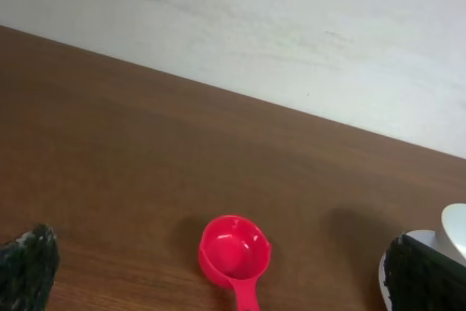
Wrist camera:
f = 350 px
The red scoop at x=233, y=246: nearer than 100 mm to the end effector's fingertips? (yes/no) no
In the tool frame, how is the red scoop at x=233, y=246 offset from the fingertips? 5 mm right, 161 mm down, 162 mm forward
